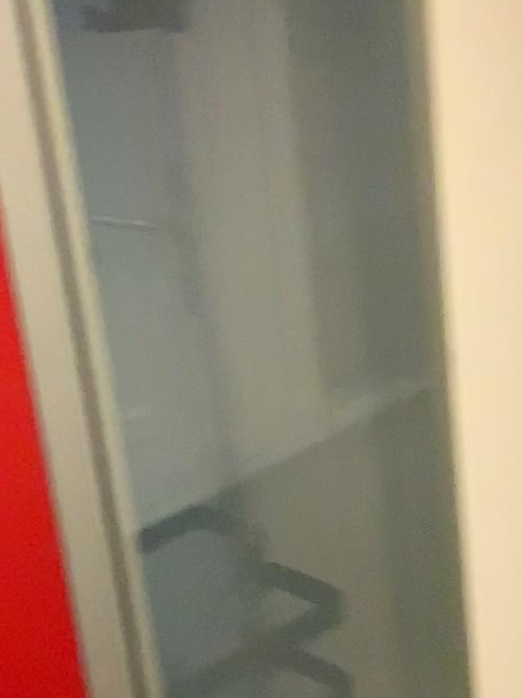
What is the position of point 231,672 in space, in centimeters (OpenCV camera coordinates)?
(-3, 33, 130)

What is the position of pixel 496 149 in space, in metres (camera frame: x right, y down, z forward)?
(0.26, -0.22, 1.47)

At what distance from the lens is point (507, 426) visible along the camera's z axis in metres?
1.58

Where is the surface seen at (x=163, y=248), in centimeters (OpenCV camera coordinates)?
(-14, -14, 188)

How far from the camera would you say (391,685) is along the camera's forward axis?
1.59 m

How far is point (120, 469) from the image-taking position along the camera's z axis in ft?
6.16

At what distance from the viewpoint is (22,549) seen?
3.47ft

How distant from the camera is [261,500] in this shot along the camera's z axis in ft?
5.10

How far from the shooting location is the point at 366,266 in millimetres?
1472

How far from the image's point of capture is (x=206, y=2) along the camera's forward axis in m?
1.58

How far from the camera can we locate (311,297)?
162 centimetres

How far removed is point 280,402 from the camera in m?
1.70
